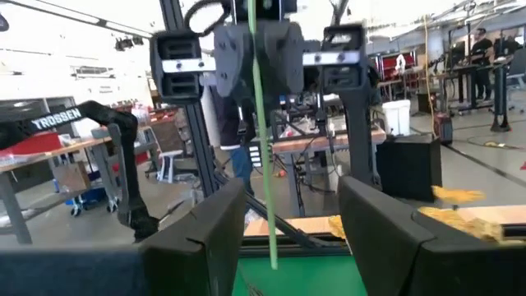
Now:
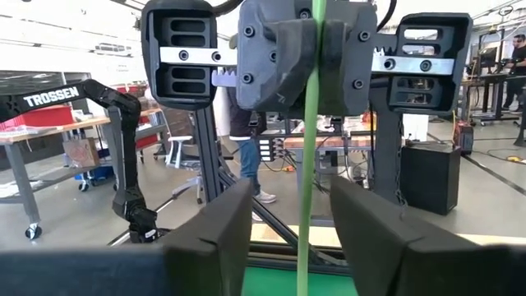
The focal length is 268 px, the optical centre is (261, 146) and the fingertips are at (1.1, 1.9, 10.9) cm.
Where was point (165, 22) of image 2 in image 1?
[165, 46]
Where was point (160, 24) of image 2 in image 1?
[161, 48]
